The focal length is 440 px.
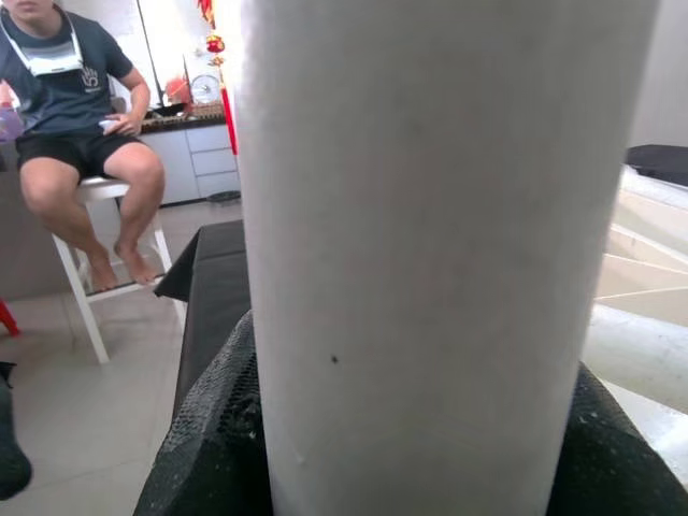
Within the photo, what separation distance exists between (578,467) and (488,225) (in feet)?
0.127

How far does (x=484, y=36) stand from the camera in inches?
1.66

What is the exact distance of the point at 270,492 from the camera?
6.2 cm

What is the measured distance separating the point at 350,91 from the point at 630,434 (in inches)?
2.42

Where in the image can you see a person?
[75,119]

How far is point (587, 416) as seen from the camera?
6.4 centimetres

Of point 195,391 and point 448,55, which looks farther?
point 195,391

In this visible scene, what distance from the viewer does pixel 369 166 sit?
0.158 feet

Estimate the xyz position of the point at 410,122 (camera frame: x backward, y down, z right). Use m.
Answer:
(-0.046, -0.014, 0.007)

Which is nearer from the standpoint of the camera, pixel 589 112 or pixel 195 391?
pixel 589 112

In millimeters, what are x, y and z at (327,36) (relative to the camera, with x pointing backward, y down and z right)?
(-45, -22, -2)

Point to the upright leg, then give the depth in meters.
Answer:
(429,246), 0.050 meters

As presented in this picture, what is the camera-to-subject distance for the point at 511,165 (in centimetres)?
4.7

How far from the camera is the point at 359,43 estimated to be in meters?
0.044

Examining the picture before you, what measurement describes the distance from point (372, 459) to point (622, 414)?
41 millimetres

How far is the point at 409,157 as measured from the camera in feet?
0.154

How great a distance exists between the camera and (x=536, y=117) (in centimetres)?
4.6
